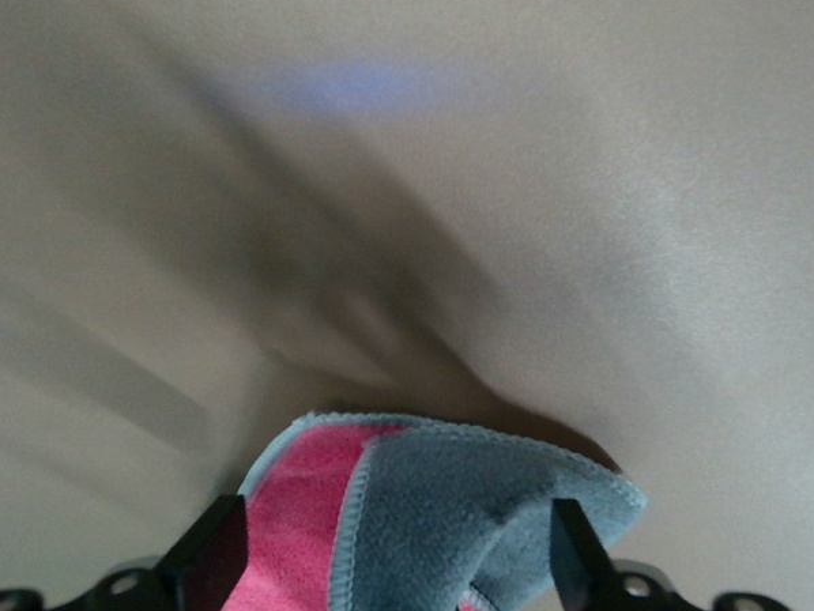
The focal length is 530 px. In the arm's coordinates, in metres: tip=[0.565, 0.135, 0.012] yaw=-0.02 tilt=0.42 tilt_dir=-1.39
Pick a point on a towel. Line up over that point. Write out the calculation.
Towel: at (409, 523)
Going straight down, the gripper lands at: (404, 510)
Error right in the picture ~ 0.002 m
Error up in the picture ~ 0.018 m, after correcting for the viewing angle (in raw pixels, the point is below the landing spot)
Picture right, in the arm's axes = (cos(yaw), sin(yaw)) = (cos(-0.02), sin(-0.02)) = (1.000, -0.020)
Picture up, in the arm's axes = (-sin(yaw), cos(yaw)) = (0.020, 1.000)
Move = error right * picture right + error up * picture up = 0.002 * (1.000, -0.020) + 0.018 * (0.020, 1.000) = (0.002, 0.018) m
Goal = tip + move = (0.565, 0.135) + (0.002, 0.018) = (0.567, 0.153) m
Distance to move = sqrt(0.002**2 + 0.018**2) = 0.018 m
Lined up to begin with (within 0.02 m)? 0.018 < 0.02, so yes
